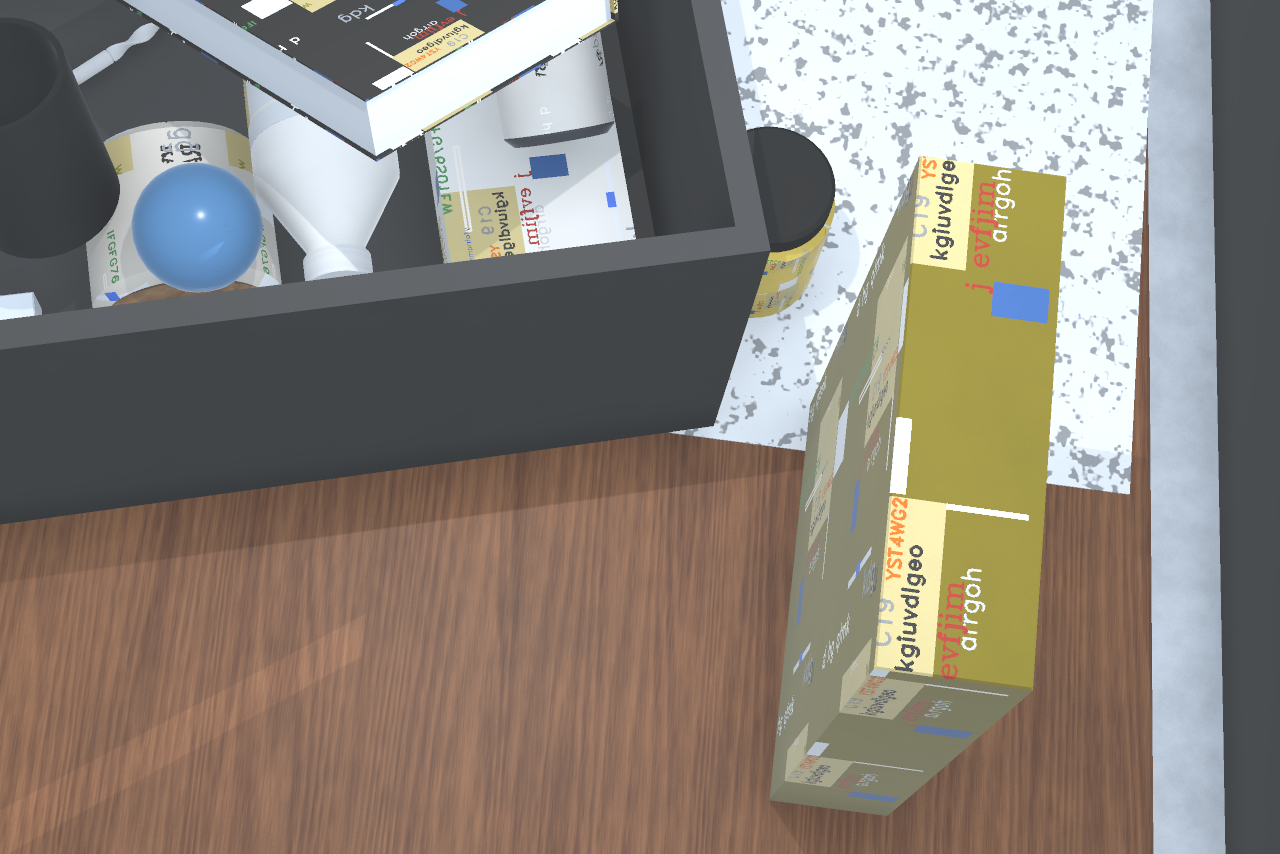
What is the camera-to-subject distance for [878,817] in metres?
1.04

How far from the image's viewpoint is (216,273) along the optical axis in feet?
3.17

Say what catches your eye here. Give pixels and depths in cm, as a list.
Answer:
- box (924, 494): 78.9 cm

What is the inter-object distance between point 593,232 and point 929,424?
12.30 inches

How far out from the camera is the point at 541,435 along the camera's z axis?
106.3 centimetres

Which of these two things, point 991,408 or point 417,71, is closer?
point 991,408

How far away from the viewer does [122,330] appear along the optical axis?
857 mm

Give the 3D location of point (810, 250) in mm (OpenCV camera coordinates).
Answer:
(80, -83, 1045)

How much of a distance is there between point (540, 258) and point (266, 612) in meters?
0.27

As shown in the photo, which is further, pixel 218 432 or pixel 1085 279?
pixel 1085 279

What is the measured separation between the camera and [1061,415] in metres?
1.11

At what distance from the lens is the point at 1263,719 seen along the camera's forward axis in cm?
160.7

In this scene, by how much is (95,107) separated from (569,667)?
14.61 inches

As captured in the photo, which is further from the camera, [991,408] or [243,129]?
[243,129]

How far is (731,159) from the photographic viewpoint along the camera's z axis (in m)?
0.90

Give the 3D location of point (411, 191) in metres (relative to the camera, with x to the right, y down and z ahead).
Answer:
(-0.115, -0.118, 1.120)

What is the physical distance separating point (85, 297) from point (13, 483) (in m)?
0.13

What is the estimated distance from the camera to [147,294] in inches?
39.61
